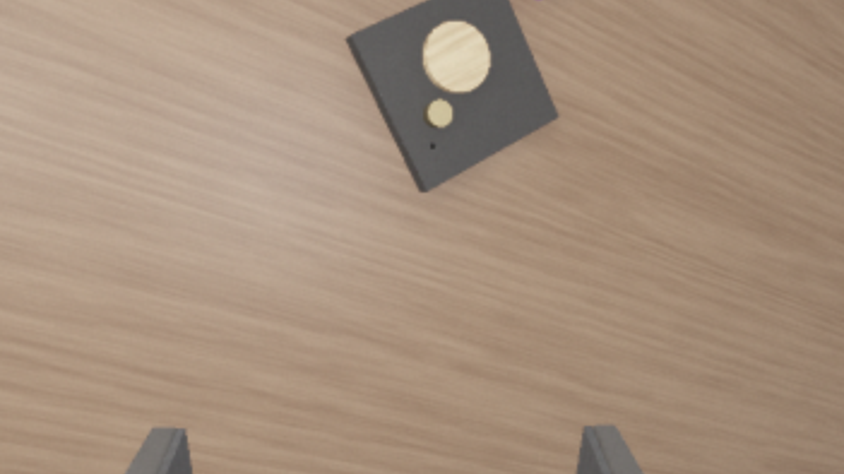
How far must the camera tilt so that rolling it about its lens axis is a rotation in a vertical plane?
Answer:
~68 deg
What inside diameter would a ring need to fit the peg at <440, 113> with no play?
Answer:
~1.8 centimetres
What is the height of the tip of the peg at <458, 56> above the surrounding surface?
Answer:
~0.6 centimetres
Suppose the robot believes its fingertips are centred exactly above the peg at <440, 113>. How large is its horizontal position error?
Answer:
~18.2 centimetres
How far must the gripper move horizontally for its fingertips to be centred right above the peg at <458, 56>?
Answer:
~22.1 centimetres
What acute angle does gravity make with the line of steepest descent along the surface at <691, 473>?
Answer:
~90 deg
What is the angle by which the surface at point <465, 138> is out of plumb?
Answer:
~90 deg
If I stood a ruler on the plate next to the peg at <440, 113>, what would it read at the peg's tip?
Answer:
~1.1 centimetres
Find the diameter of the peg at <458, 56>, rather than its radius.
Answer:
~5.0 centimetres
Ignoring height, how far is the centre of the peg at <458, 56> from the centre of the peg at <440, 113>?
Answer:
~4.5 centimetres
